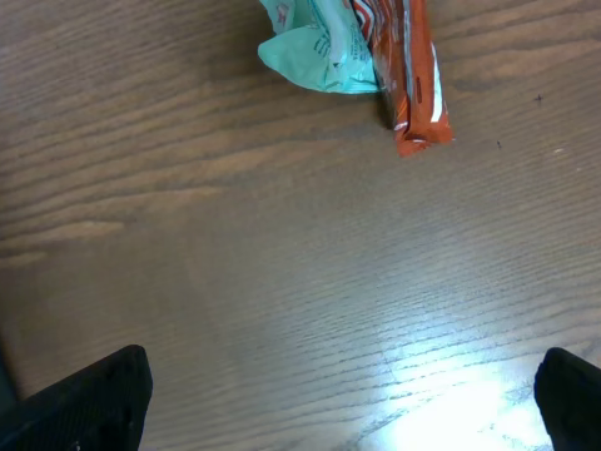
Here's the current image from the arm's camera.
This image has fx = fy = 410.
1. Is the gripper lined up with the teal packet at x=316, y=51 to within 30 mm? Return JSON.
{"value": false}
2. State whether the orange bar wrapper at x=393, y=23 appears left or right of the gripper. Return JSON.
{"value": "right"}
